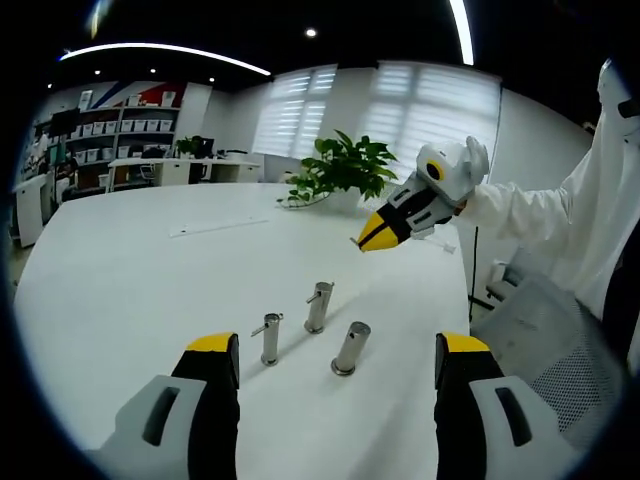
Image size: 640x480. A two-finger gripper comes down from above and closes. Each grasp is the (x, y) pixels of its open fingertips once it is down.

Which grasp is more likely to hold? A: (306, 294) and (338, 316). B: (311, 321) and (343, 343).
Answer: A

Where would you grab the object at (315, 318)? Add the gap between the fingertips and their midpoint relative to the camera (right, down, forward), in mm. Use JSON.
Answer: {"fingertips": [[307, 297], [329, 318]], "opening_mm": 42, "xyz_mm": [-19, 74, 240]}

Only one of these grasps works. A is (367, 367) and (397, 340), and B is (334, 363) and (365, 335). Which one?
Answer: B

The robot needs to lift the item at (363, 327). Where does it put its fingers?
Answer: [[346, 328], [356, 372]]

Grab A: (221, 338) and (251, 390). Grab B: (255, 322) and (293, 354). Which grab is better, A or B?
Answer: B

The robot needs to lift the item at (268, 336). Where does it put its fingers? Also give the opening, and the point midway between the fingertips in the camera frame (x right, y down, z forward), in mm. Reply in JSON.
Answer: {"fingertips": [[252, 321], [288, 362]], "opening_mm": 59, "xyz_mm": [-61, 90, 176]}

